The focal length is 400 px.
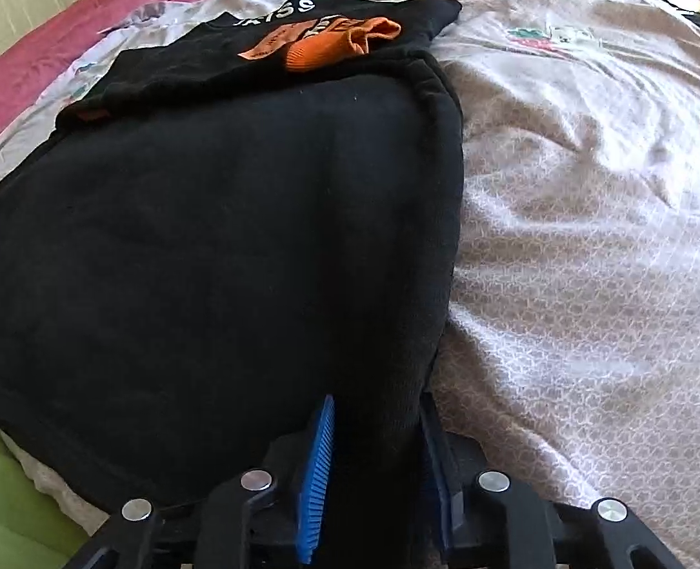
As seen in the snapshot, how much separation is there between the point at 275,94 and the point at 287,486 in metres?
0.220

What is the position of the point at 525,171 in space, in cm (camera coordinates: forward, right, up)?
(14.6, 7.1, 4.7)

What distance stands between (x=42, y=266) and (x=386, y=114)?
0.209m

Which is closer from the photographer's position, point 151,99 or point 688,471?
point 688,471

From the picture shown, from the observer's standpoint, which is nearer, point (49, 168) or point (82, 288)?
point (82, 288)

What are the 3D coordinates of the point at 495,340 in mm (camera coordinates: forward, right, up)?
(112, 43, -16)

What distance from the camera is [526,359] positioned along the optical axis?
0.338ft

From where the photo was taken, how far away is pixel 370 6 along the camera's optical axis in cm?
32.7

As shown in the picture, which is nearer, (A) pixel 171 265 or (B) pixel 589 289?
(B) pixel 589 289

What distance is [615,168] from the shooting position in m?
0.136

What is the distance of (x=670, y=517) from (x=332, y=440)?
0.316 ft

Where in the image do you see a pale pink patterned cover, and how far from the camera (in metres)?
(667,245), 0.111 metres

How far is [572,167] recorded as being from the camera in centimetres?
14.1

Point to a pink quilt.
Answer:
(119, 6)

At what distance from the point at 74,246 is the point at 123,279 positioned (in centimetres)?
6.0

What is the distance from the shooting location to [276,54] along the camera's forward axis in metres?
0.226

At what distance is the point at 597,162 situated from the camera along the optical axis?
13.8 cm

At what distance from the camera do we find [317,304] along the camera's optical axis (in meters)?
0.126

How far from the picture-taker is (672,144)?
15.3cm
